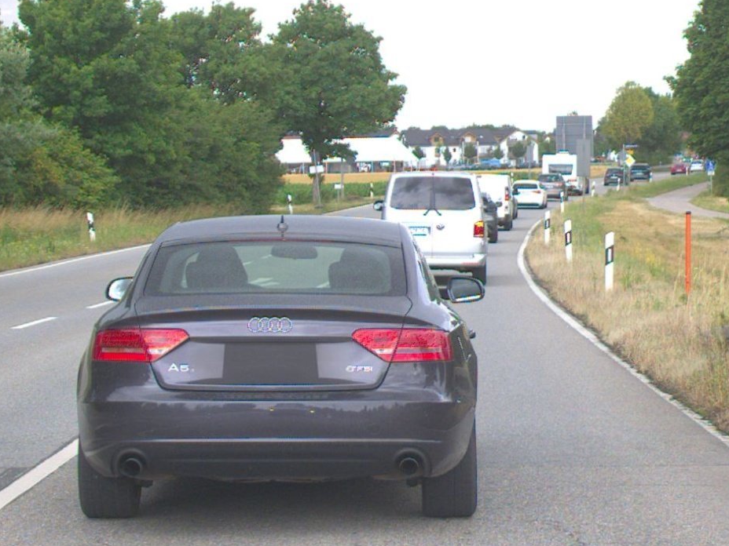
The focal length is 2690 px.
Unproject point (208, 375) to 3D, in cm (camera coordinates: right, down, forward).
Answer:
(-65, 43, 1127)

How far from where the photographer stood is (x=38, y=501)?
1326cm

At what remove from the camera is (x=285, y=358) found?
443 inches

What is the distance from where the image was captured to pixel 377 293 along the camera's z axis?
11708 mm

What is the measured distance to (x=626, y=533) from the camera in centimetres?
1205

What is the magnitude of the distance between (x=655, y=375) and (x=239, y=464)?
11982 mm

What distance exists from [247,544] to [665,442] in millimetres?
5365

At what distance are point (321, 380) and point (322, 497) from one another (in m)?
0.55

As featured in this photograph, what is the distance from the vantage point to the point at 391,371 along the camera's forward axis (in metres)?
11.0

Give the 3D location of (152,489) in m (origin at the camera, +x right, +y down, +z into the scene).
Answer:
(-0.90, 0.91, 11.48)

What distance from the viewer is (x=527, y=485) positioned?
46.1 ft

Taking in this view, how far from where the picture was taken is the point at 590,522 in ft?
40.6

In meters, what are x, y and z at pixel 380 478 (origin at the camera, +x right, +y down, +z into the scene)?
(0.07, 0.85, 11.17)

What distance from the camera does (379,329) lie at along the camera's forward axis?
1126 cm

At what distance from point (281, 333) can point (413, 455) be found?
742mm

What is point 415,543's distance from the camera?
38.2 feet

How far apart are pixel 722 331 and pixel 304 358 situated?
533 inches
